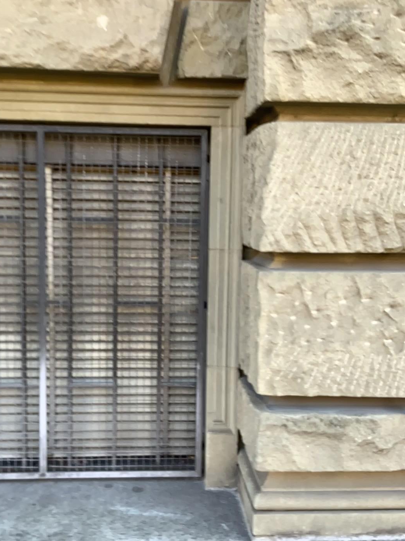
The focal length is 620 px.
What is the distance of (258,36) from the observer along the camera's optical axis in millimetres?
2143

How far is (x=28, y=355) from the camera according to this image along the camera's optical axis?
2762 mm

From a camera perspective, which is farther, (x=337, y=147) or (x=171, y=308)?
(x=171, y=308)

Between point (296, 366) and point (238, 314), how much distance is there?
1.58 ft

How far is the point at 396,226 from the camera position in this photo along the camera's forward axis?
2.17 m

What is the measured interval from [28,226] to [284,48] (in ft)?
4.29

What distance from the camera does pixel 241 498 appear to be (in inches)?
99.1

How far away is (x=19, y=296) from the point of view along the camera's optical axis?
273cm

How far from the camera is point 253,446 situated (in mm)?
2377

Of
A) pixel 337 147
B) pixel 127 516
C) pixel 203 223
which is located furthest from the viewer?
pixel 203 223

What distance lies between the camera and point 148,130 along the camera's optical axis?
263 cm

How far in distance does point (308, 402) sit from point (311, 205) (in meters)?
0.69

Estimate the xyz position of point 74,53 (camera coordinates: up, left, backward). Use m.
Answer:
(0.82, 0.48, -2.36)

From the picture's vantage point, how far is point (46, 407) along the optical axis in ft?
9.19

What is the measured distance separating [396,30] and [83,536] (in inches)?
82.2

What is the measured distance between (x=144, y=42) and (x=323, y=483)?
5.82ft

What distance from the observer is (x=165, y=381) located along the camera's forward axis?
9.21 ft

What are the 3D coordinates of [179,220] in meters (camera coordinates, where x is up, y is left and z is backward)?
(0.22, 0.10, -2.72)

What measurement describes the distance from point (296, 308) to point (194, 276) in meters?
0.68

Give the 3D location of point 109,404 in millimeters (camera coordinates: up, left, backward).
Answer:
(-608, 418, -2820)

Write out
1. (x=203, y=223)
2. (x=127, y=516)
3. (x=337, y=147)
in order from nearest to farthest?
(x=337, y=147), (x=127, y=516), (x=203, y=223)

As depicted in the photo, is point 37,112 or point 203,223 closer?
point 37,112
